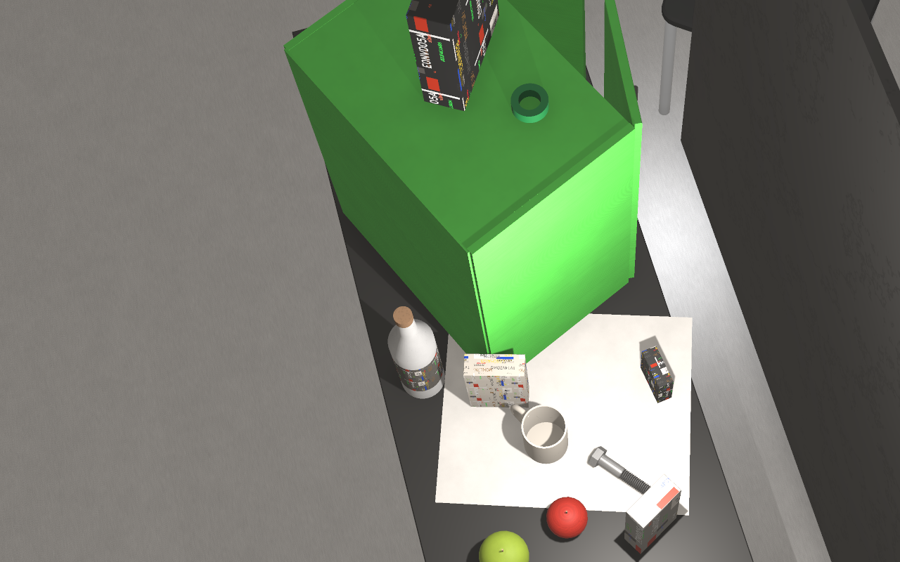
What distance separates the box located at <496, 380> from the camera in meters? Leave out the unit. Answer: 2.51
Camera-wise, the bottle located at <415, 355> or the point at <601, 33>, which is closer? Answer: bottle located at <415, 355>
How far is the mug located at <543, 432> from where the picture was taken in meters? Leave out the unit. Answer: 2.62
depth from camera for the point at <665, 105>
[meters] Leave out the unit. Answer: 3.83
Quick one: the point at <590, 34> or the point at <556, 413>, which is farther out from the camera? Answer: point at <590, 34>
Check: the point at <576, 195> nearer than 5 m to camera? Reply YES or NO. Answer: YES.
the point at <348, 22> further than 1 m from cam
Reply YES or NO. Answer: YES.
